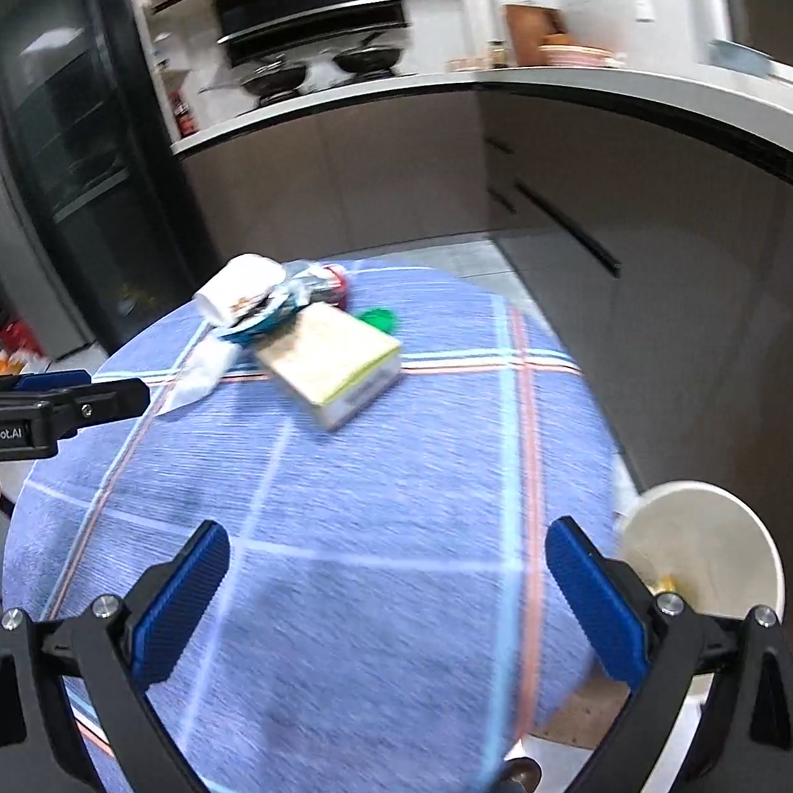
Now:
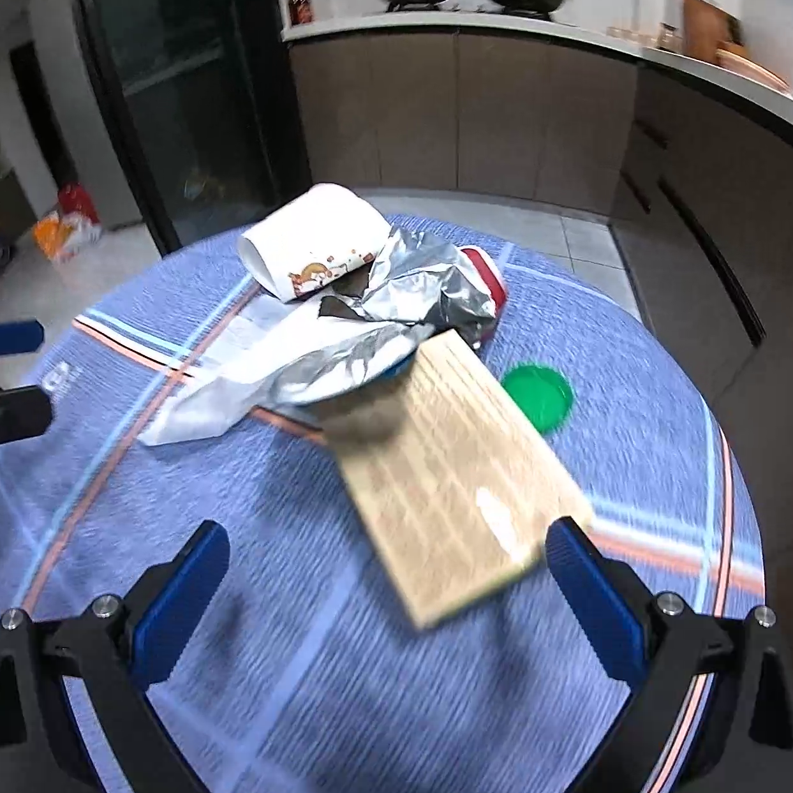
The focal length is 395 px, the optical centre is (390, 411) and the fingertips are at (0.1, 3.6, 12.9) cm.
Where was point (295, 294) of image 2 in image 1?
[235, 319]
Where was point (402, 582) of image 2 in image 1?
[309, 394]
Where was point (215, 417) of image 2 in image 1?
[203, 382]
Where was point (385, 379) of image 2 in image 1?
[286, 328]
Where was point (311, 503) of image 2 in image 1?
[262, 404]
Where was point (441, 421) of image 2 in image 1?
[317, 333]
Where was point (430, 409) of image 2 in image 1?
[309, 331]
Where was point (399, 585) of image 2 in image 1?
[308, 396]
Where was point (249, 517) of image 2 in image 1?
[229, 422]
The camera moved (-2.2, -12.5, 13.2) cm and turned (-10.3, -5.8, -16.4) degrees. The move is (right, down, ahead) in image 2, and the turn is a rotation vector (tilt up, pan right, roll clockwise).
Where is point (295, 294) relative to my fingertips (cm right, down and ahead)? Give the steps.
In image 1: (235, 319)
Lens distortion: too large to triangulate
Depth by eye ≈ 22.4 cm
Right of the camera ≈ -5.6 cm
Down from the camera ≈ -7.0 cm
From the fingertips = (right, down, depth) − fingertips = (-5.6, -7.0, 22.4) − (0.1, 3.6, 12.9) = (-5.7, -10.6, 9.5) cm
If I closed now, would that point be between the fingertips? no
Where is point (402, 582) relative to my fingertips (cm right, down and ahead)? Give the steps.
In image 1: (309, 394)
Lens distortion: small
Corrected for the turn = (309, 394) rotated by (10.3, 5.8, 16.4) degrees = (366, 306)
Disparity in y = 306 − 582 = -276 px
Pixels from centre = 306 − 411 = -105 px
Depth = (focal length × move down − pixels from centre × move ahead) ÷ disparity = (395 × (-12.5) − (-105) × 13.2) ÷ (-276) = (-4937.5 − (-1386)) ÷ (-276) = -3551.5 ÷ (-276) = 12.9 cm
Right of the camera ≈ 0.4 cm
Down from the camera ≈ 6.0 cm
From the fingertips = (right, down, depth) − fingertips = (0.4, 6.0, 12.9) − (0.1, 3.6, 12.9) = (0.3, 2.4, 0.0) cm
If I closed now, would that point be between the fingertips? no
